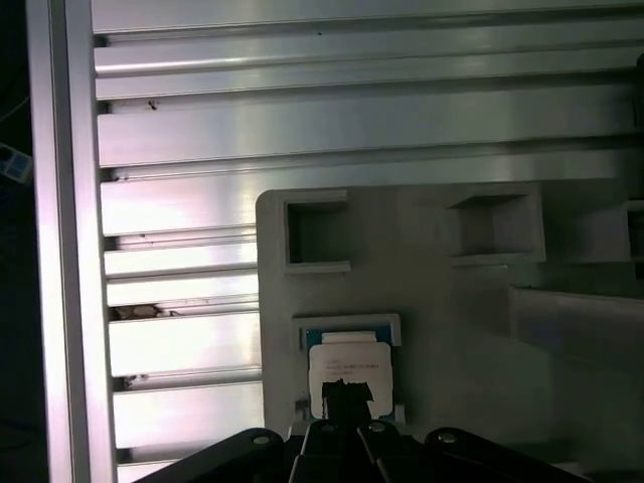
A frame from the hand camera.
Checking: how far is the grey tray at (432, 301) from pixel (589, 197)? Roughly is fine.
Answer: 11 cm
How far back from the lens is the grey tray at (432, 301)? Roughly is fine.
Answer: 22 cm
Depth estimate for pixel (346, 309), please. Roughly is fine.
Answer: 22 cm
